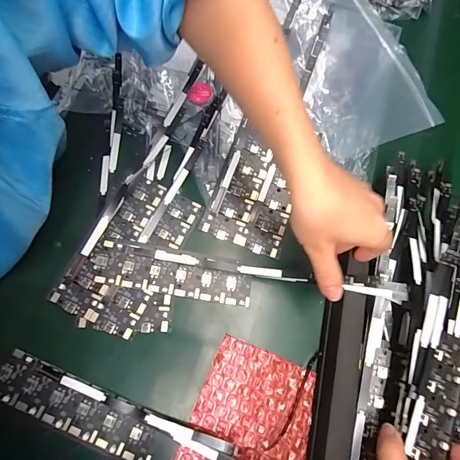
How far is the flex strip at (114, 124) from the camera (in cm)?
32.8
